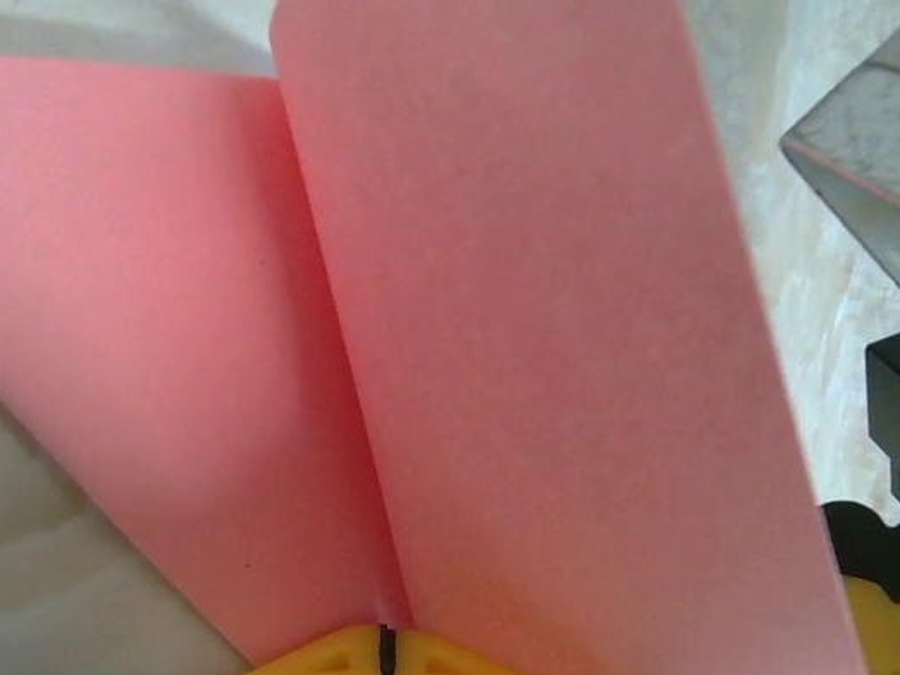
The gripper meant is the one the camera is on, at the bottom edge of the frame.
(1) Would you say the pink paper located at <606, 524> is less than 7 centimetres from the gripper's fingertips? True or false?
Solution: true
